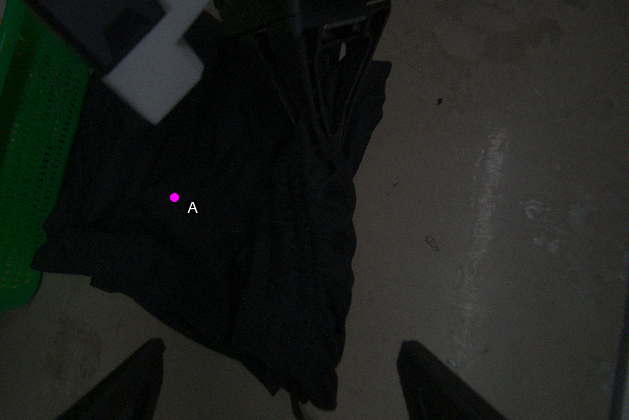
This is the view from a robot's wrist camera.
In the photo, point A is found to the left of the gripper.
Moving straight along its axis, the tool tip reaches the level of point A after 0.163 m.
